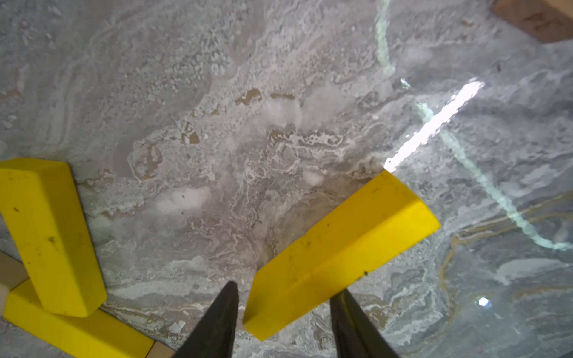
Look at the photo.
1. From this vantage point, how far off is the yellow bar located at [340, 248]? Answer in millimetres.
76 mm
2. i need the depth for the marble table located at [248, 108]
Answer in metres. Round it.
0.09 m
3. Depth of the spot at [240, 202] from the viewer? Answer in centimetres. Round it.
11 cm
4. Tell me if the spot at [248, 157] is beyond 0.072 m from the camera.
Yes
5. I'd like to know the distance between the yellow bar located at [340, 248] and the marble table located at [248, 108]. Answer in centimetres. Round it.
7 cm
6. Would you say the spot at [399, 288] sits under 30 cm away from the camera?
Yes
